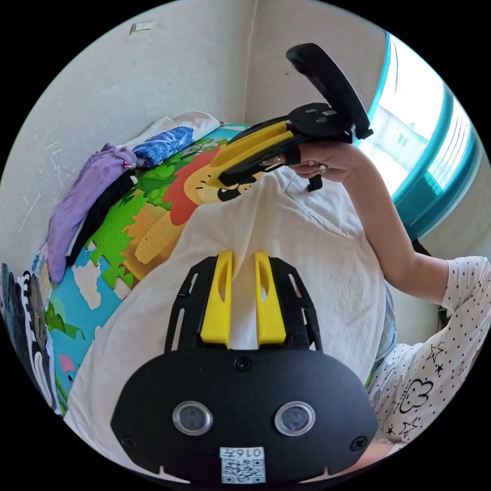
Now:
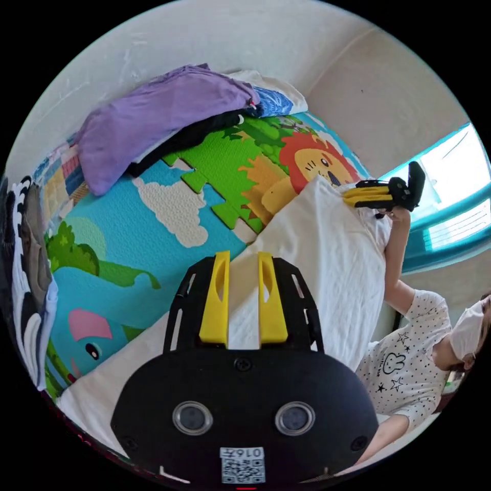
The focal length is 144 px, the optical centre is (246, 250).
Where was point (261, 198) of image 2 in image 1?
[135, 250]
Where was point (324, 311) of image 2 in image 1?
hidden
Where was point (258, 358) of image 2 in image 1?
on the gripper
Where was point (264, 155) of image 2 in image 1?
[148, 203]
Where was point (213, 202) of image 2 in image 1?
[103, 269]
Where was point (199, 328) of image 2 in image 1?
on the gripper
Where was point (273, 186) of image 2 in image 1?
[148, 233]
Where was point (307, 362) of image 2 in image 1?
on the gripper
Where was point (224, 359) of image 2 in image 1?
on the gripper
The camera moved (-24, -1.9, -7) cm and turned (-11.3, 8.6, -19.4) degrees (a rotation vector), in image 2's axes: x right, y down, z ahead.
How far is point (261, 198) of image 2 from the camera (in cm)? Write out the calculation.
Match in image 1: (135, 250)
Lens distortion: too large to triangulate
Depth ≈ 24.5 cm
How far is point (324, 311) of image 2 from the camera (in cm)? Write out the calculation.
Match in image 1: hidden, so can't triangulate
Depth ≈ 20.5 cm
